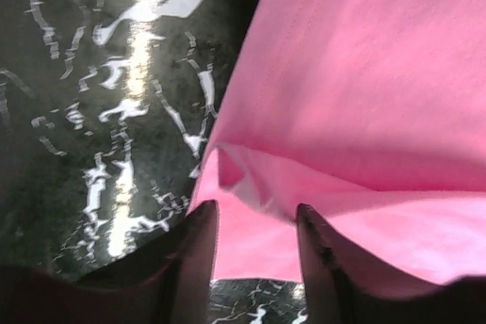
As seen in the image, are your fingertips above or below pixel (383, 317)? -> Above
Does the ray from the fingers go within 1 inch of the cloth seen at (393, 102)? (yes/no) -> No
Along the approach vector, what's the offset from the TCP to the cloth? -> About 1.9 inches
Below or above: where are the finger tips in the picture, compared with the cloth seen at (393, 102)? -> Below
